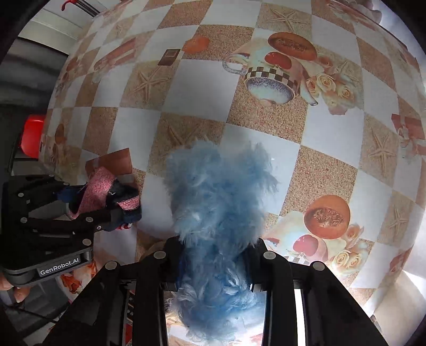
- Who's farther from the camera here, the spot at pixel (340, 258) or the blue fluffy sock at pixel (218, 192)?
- the spot at pixel (340, 258)
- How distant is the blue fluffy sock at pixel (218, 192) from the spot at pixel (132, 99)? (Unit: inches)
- 5.8 inches
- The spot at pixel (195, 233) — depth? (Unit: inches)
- 3.6 inches
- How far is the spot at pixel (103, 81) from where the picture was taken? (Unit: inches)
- 6.3 inches
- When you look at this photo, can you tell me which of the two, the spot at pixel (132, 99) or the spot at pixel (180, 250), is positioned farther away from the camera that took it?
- the spot at pixel (132, 99)
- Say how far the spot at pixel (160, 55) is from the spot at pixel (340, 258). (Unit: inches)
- 11.6 inches
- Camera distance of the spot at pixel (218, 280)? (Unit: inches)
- 3.3 inches
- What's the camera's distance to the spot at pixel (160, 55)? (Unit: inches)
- 5.5 inches
